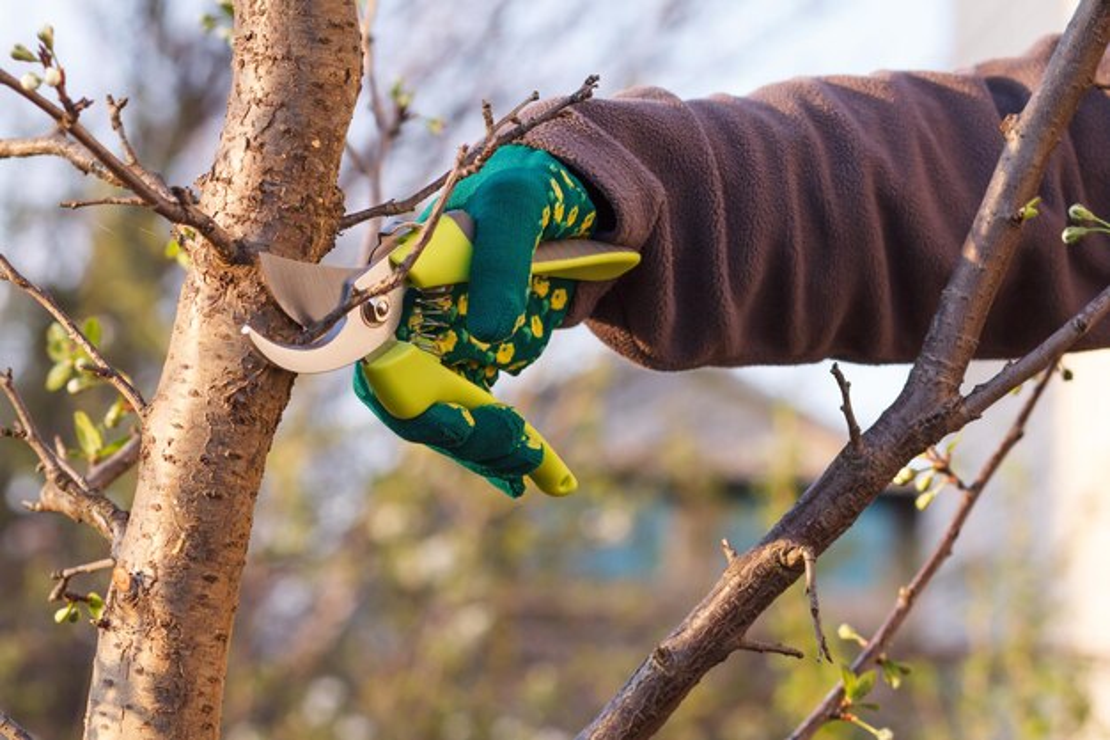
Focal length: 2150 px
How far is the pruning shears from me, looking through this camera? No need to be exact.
It's 105 centimetres away.
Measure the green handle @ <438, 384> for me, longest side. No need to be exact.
I'd put the green handle @ <438, 384> at 12 centimetres.
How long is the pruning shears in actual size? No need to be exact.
19 centimetres, roughly.
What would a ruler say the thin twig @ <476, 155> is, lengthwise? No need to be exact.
Estimated 15 centimetres.
